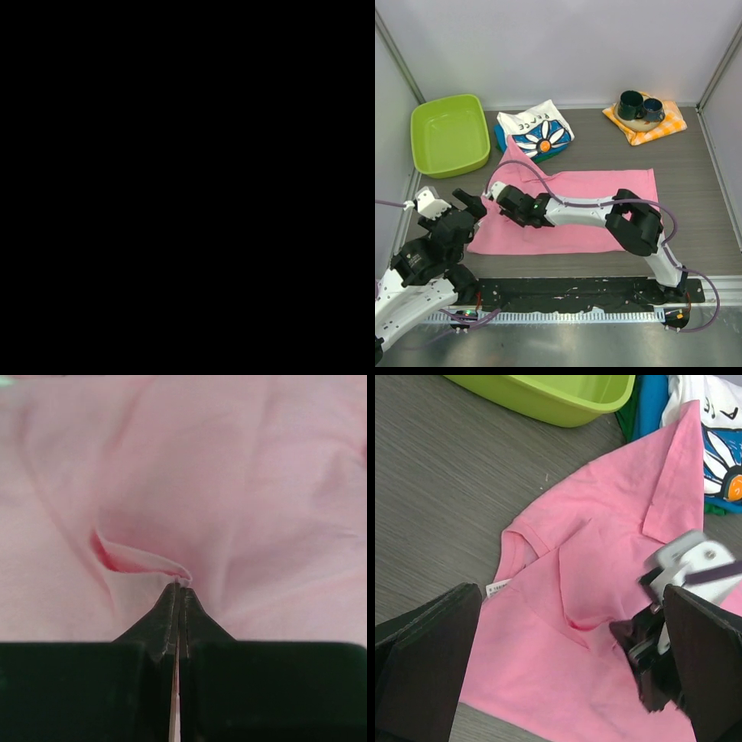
Is the pink t-shirt near (x=594, y=537) leftwards compared to the claw? Answer yes or no. No.
Advance the TCP 100 mm along its approach direction: would it remain short of the pink t-shirt near (x=594, y=537)? Answer yes or no. Yes.
